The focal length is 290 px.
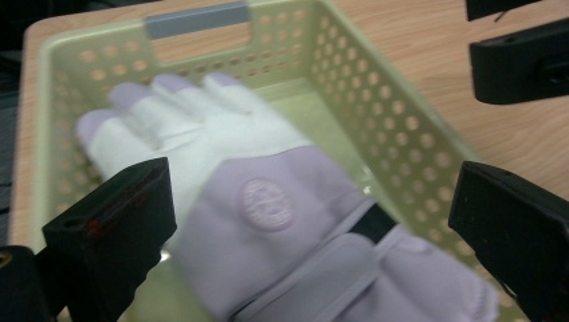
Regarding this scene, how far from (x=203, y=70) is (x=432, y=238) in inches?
8.71

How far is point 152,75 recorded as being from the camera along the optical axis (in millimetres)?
235

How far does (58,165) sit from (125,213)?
12.2 cm

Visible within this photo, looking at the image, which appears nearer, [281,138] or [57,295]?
[57,295]

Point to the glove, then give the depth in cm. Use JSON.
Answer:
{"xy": [269, 222], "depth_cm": 14.5}

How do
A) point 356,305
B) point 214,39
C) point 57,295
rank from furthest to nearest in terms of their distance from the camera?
point 214,39, point 356,305, point 57,295

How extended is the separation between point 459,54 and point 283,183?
0.31 meters

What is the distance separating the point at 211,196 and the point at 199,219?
1.2cm

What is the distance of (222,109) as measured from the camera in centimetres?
18.2

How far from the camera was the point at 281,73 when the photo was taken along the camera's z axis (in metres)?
0.28

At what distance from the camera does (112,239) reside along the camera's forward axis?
0.199 ft

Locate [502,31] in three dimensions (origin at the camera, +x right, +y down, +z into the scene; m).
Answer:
(0.285, -0.170, 0.378)

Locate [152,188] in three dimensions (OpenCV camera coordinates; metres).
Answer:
(-0.034, 0.007, 0.074)

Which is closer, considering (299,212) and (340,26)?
(299,212)

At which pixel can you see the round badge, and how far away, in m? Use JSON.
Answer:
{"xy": [267, 203], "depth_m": 0.150}

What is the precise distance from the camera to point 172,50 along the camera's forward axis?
319mm

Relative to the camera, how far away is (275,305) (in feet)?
0.42

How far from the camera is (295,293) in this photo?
128 millimetres

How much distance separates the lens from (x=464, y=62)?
1.103 feet
